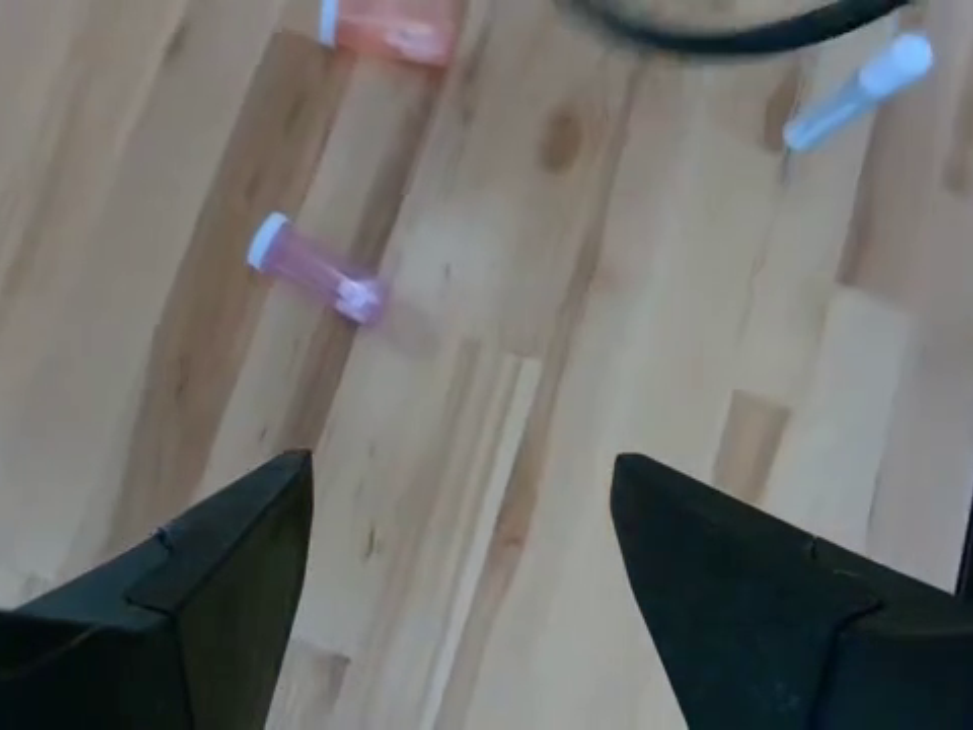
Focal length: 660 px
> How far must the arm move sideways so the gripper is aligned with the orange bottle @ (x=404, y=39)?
Left by 1.7 centimeters.
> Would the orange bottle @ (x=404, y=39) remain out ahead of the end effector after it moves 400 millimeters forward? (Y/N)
N.
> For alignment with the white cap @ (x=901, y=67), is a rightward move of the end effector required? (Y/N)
Y.
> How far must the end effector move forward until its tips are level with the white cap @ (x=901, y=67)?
Around 20.5 centimeters.
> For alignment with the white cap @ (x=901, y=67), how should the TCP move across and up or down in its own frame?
Right by 19.4 centimeters / up by 8.2 centimeters.
